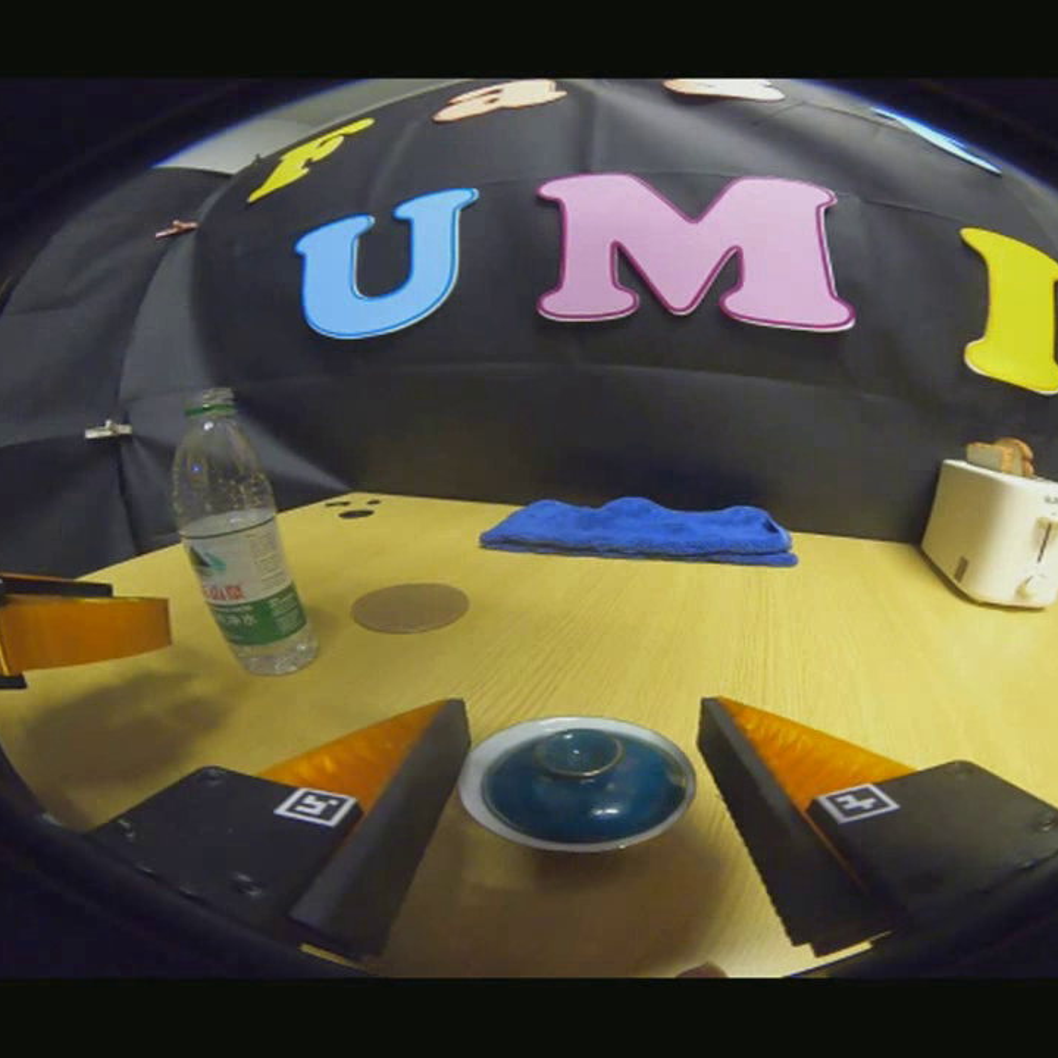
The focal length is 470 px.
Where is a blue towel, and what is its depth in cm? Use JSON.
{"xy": [638, 531], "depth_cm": 57.8}
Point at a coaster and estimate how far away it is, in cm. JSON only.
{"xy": [412, 607], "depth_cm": 39.3}
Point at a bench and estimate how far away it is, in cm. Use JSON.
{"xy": [844, 663], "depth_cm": 30.3}
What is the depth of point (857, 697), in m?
0.260
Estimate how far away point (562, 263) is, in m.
0.514
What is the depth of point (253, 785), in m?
0.069
